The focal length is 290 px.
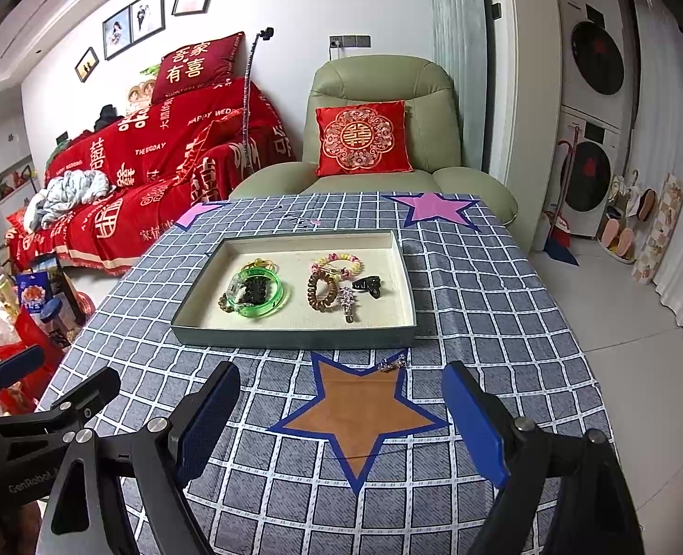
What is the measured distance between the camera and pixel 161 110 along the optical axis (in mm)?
1413

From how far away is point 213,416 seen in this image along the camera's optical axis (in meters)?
0.085

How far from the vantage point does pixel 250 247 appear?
474 millimetres

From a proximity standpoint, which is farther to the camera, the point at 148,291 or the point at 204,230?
the point at 204,230

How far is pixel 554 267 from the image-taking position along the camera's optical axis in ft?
4.347

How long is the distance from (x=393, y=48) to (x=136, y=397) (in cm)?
206.0

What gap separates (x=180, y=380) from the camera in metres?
0.278

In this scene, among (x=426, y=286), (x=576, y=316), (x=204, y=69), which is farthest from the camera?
(x=204, y=69)

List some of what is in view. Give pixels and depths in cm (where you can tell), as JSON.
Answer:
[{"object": "small brown braided band", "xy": [223, 303]}, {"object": "sparkly silver hair clip", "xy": [347, 304], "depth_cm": 35.7}, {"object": "red cushion", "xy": [364, 138], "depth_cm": 112.0}, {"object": "see-through green plastic bangle", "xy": [279, 297]}, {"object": "table", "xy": [511, 297], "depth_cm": 36.2}, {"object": "pale green armchair", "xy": [375, 82], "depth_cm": 117.8}]

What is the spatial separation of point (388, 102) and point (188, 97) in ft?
4.139

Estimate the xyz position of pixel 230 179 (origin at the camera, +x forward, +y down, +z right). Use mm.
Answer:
(1061, -401, -448)

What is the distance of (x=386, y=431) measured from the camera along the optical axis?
0.231 metres

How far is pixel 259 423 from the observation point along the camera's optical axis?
0.793 ft

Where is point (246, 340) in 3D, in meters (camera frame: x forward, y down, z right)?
(0.306, 0.071, -0.107)

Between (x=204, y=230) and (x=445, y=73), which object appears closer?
(x=204, y=230)

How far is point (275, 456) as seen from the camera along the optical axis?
0.214m

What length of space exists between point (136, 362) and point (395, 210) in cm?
54.4

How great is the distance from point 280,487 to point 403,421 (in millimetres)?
126
